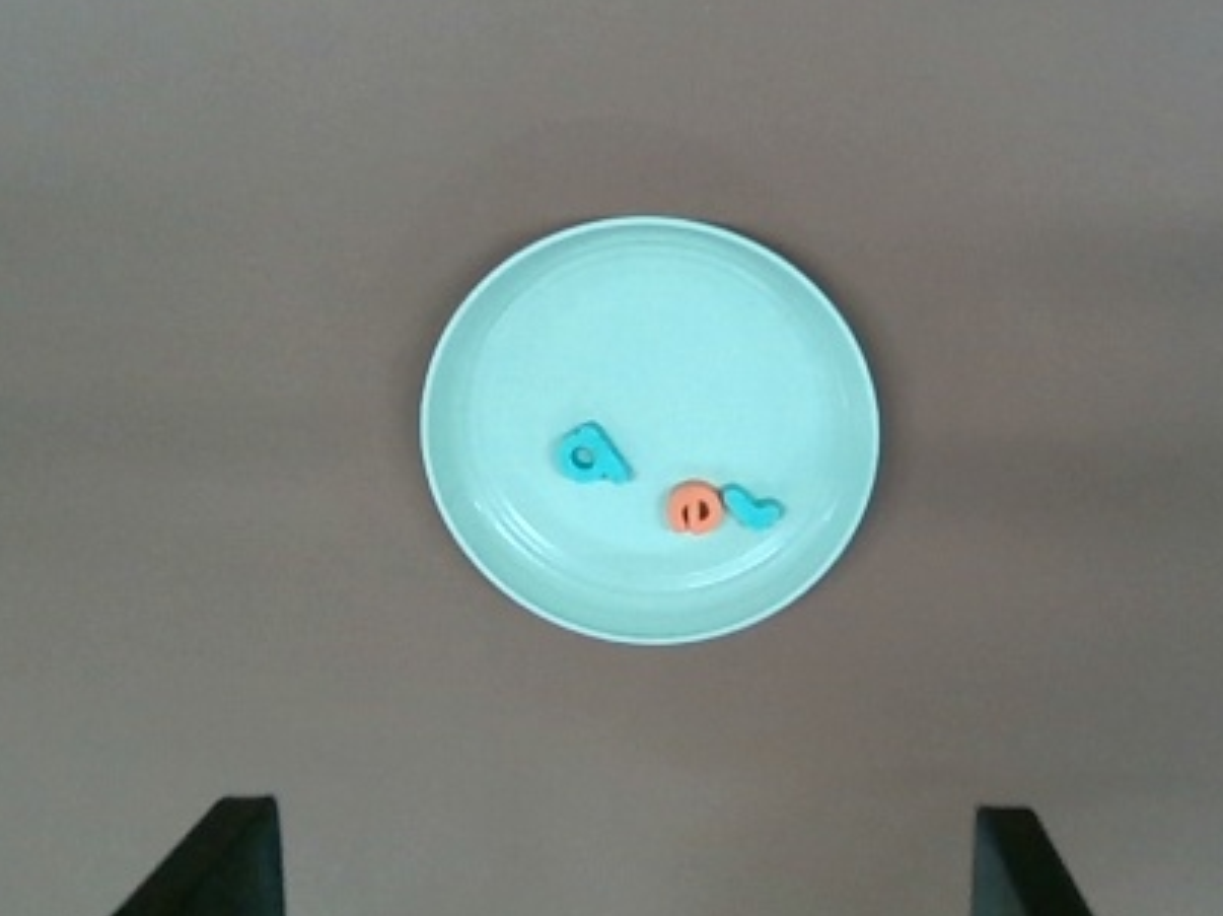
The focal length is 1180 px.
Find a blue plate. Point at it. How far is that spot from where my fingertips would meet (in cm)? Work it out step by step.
Where the fingertips would meet: at (638, 832), depth ≈ 16.4 cm
Blue plate: at (631, 360), depth ≈ 52.2 cm
Forward = object depth - fingertip depth = 52.2 - 16.4 = 35.8 cm
Right of the fingertips ≈ -2.7 cm
Down from the fingertips ≈ -7.9 cm
Straight-line distance = sqrt(forward^2 + right^2 + down^2) = sqrt(35.8^2 + (-2.7)^2 + (-7.9)^2) = 36.8 cm
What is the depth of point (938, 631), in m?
0.57
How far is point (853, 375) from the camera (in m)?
0.51
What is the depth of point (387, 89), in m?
0.49
